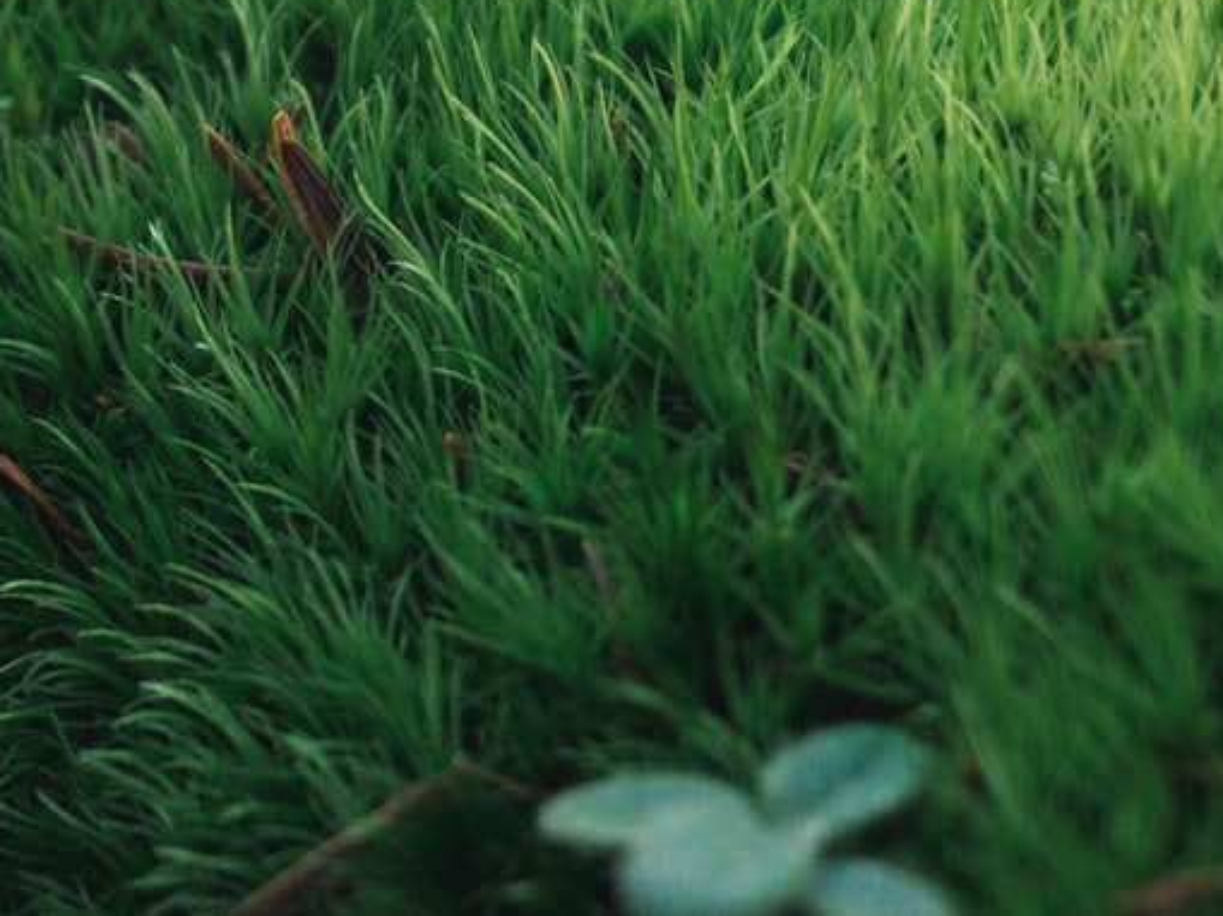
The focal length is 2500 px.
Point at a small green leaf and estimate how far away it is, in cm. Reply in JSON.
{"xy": [630, 806], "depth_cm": 15.3}
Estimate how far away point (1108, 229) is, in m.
0.182
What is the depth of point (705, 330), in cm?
17.5
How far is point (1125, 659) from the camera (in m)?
0.156
